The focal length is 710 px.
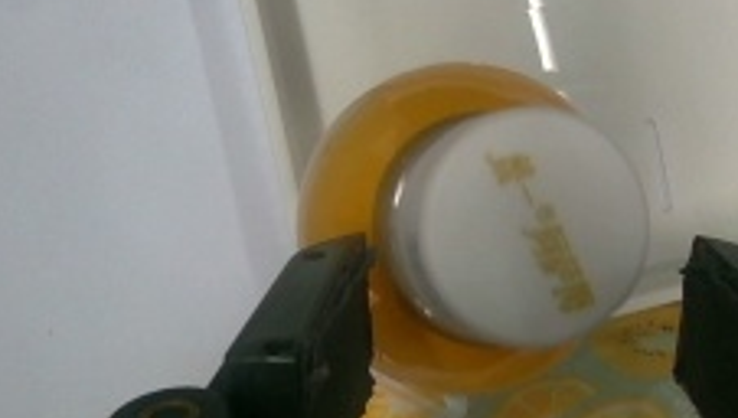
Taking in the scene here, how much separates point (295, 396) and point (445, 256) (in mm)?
33

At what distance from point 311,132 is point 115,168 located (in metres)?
0.065

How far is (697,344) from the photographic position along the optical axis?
0.321 ft

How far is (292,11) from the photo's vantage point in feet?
0.823

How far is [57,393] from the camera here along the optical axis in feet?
0.792

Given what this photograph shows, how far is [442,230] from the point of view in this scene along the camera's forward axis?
97 millimetres

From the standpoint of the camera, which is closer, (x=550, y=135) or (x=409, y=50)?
(x=550, y=135)

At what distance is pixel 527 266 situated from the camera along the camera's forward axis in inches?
3.94

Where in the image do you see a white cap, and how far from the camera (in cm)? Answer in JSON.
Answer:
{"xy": [517, 230], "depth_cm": 9.9}

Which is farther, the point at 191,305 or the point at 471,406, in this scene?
the point at 191,305

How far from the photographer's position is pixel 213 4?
9.86 inches

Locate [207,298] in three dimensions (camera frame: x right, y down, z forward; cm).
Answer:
(-5.3, 3.1, 24.6)

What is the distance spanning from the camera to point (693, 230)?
10.05 inches

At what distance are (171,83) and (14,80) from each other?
0.048 metres

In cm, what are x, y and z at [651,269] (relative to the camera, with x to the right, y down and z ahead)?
(10.4, 2.2, 25.1)

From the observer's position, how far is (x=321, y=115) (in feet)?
0.818

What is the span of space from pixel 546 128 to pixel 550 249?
0.057 ft
